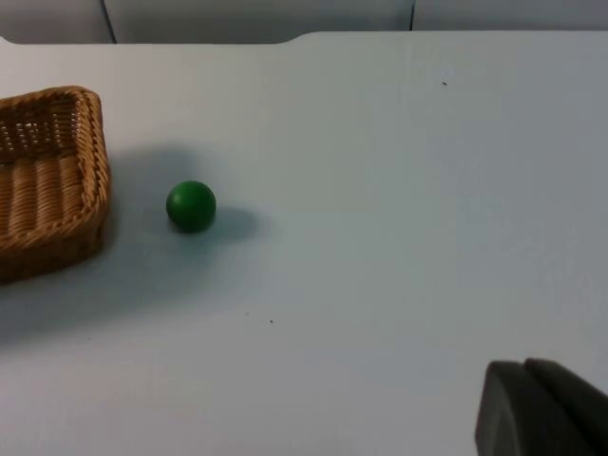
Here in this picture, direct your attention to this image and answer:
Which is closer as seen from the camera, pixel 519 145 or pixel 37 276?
pixel 37 276

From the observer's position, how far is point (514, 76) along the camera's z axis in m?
0.678

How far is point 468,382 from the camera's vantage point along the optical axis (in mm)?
423

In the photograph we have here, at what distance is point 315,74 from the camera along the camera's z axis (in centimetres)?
69.4

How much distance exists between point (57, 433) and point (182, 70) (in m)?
0.457

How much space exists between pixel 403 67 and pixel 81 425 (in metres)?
0.523

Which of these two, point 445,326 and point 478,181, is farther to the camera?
point 478,181

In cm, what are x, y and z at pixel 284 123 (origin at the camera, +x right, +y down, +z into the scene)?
(-2.0, -13.4, 63.5)

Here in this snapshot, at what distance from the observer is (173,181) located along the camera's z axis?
1.891 ft

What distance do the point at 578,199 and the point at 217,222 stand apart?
336mm

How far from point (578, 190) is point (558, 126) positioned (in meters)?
0.097

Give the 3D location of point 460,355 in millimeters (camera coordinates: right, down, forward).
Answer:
(118, 84, 437)

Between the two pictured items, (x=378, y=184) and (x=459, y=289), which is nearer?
(x=459, y=289)

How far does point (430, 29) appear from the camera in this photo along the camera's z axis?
2.603ft

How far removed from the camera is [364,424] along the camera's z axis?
404 millimetres

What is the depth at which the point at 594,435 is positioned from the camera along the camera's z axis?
0.093 meters

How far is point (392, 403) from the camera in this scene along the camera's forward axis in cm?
41.4
